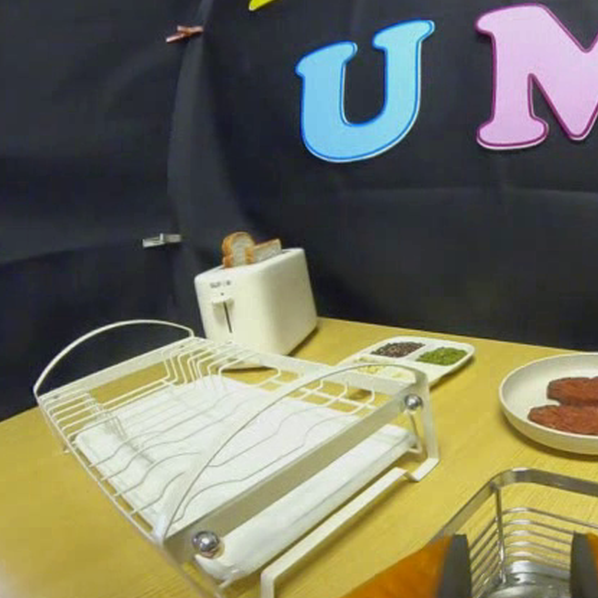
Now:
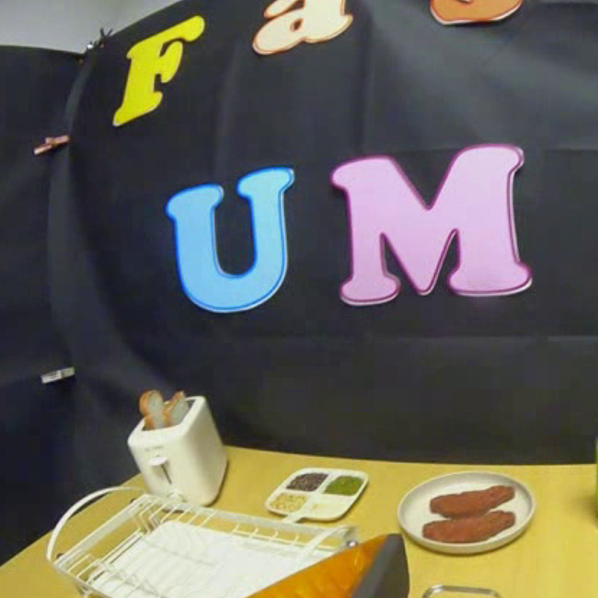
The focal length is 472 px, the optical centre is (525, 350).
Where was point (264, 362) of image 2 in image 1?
[382, 220]
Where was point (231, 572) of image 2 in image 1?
[254, 434]
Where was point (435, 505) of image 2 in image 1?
[555, 387]
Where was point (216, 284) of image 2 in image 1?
[339, 133]
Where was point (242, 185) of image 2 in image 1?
[378, 38]
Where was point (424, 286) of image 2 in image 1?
[578, 130]
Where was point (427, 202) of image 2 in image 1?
[585, 45]
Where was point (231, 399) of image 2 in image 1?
[339, 265]
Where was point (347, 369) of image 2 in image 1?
[478, 230]
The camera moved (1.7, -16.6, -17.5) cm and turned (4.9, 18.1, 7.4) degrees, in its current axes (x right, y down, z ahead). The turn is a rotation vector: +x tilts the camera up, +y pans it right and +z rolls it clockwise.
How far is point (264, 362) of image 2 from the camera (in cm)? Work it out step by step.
In image 1: (382, 220)
Lens distortion: too large to triangulate
Estimated depth ≈ 81.9 cm
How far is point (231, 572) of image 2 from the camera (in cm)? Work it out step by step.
In image 1: (254, 434)
Lens distortion: too large to triangulate
Estimated depth ≈ 47.3 cm
